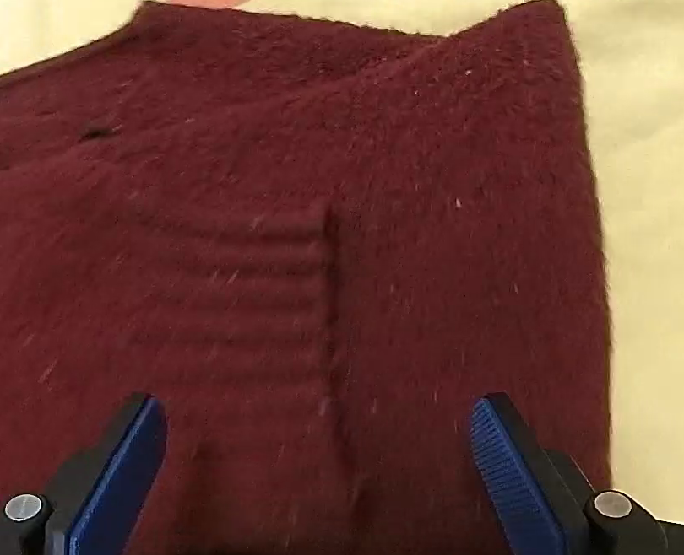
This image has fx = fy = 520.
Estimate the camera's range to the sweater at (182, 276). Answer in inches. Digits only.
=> 6.7
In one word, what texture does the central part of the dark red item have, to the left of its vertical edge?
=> Ribbed
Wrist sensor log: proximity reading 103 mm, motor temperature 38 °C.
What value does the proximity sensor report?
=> 103 mm
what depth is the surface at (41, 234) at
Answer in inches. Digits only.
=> 7.1
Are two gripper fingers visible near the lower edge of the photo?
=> Yes, both are visible.
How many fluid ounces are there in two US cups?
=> There are 16 US fluid ounces in two US cups.
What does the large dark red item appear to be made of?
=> Soft, fuzzy fabric
